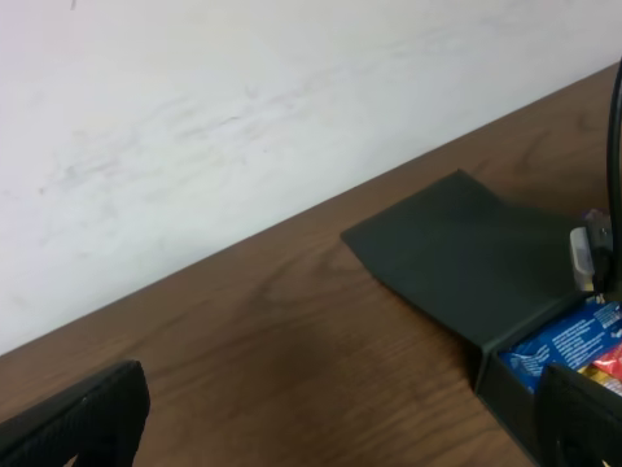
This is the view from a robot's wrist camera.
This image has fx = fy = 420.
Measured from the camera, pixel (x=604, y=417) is 6.7 cm away.
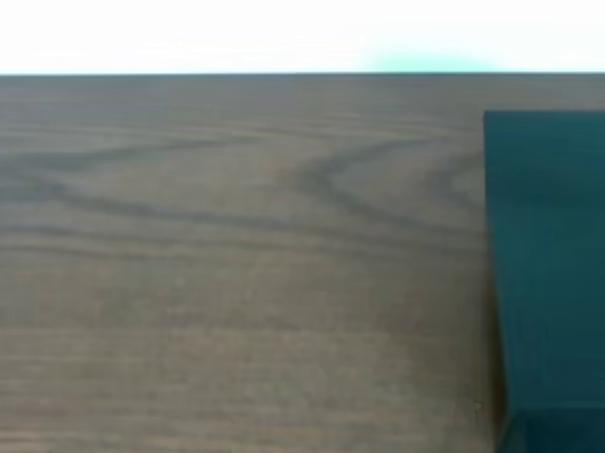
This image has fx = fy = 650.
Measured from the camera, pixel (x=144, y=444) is 37.8 cm away.
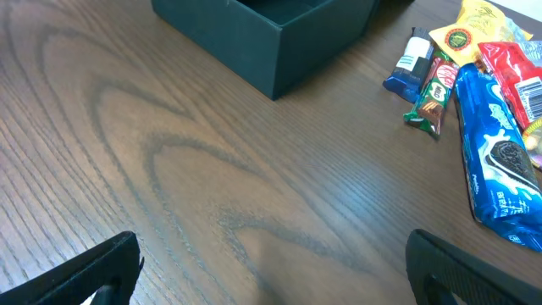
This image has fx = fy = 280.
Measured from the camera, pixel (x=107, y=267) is 7.9 cm away.
